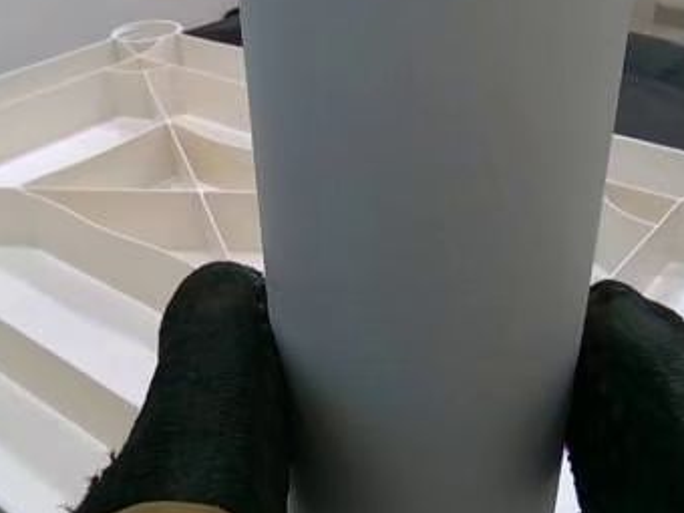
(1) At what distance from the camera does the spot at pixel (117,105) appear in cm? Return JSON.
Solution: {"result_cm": 53.9}
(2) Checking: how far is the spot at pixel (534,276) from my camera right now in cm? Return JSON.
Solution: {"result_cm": 7.3}
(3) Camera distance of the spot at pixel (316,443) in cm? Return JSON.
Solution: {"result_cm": 8.4}
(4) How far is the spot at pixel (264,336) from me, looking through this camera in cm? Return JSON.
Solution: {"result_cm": 8.3}
